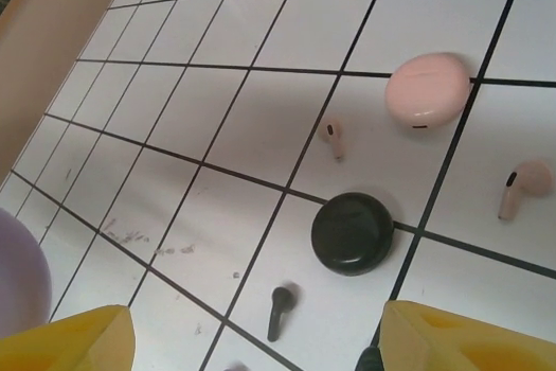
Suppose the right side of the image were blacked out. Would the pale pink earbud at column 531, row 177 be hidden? yes
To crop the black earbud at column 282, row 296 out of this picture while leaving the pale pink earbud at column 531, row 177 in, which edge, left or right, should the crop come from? left
